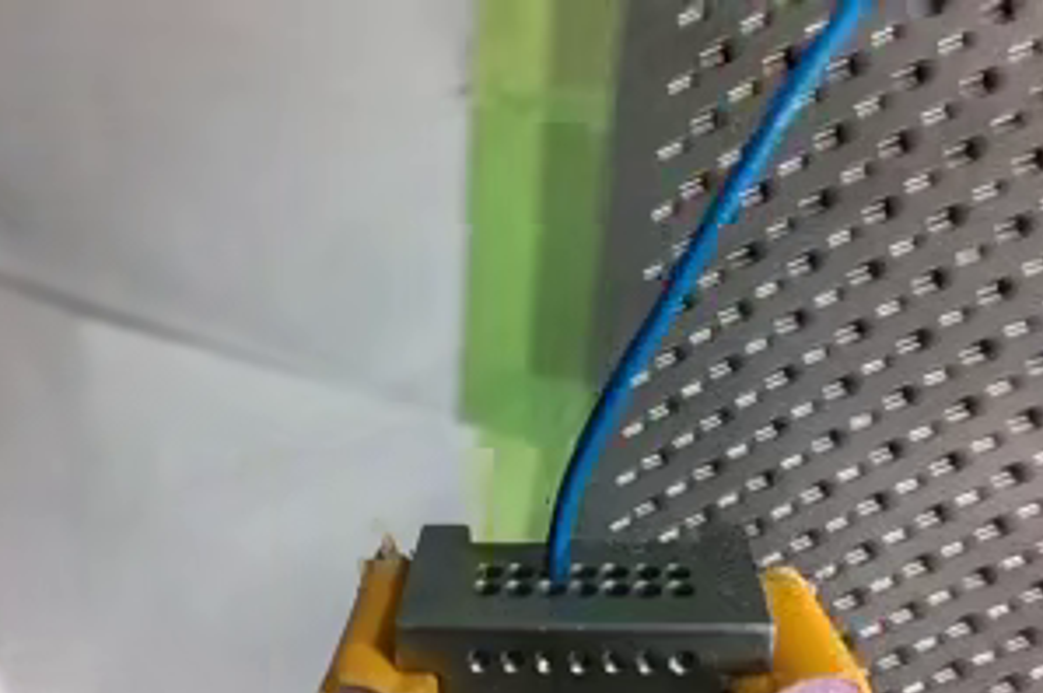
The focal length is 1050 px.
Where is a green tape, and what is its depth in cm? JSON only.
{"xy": [544, 40], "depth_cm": 34.9}
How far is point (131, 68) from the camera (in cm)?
40.8
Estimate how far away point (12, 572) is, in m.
0.554
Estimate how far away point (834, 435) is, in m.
0.374
